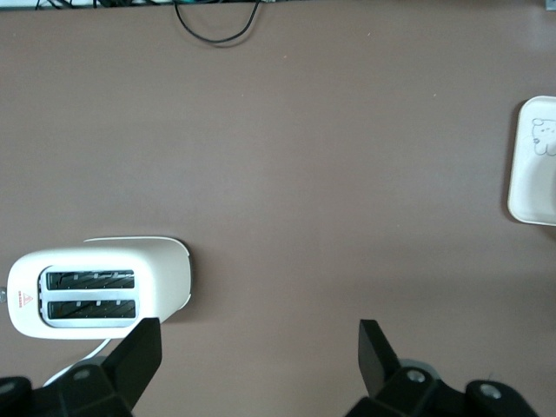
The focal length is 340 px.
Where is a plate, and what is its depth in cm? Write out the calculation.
Pixel: (532, 197)
Edge pixels: (532, 98), (532, 222)
Size in pixels = 222 - 98 = 124 px
Physical size: about 21.9 cm
Depth = focal length * physical size / size in pixels = 340 * 21.9 / 124 = 60.0 cm
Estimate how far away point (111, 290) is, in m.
0.489
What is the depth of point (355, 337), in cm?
60.7
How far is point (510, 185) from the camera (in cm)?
59.2
